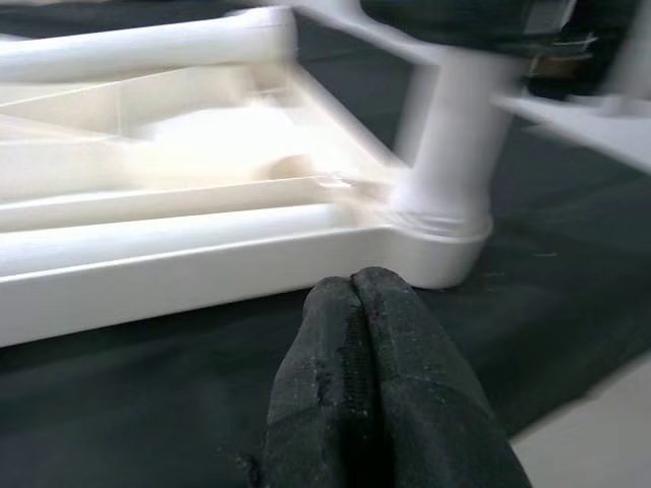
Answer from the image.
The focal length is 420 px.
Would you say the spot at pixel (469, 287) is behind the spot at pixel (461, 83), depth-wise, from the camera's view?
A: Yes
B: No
A
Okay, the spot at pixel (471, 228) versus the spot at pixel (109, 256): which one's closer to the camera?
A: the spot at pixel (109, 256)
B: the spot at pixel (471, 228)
A
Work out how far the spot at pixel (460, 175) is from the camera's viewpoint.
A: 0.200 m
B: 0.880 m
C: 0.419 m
A
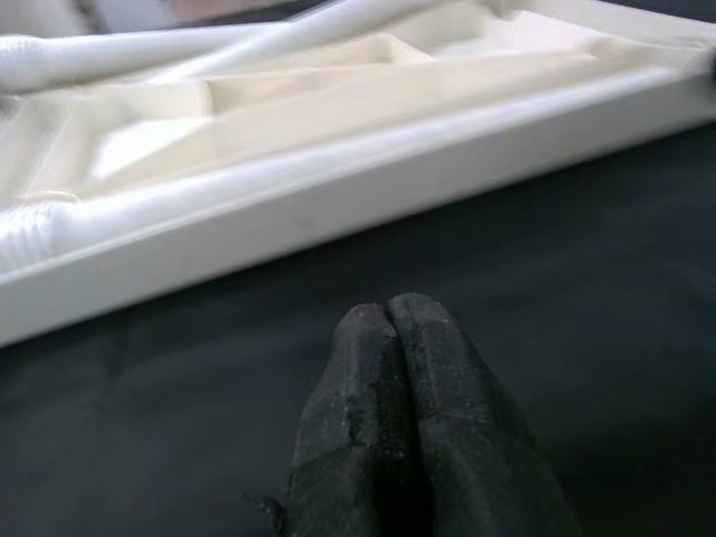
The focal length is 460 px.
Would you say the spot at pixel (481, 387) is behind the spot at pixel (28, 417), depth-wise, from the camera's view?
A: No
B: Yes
A
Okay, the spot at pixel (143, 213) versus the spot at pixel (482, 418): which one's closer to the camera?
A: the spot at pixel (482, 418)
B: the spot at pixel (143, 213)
A
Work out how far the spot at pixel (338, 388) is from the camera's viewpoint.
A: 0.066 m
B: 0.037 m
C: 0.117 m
A
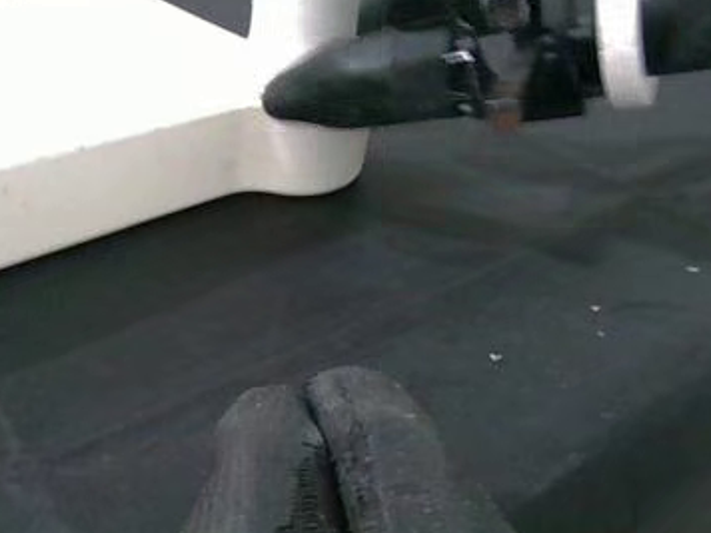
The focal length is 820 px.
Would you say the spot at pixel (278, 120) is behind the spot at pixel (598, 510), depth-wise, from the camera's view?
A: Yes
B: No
A
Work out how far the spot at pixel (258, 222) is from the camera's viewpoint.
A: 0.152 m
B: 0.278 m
B
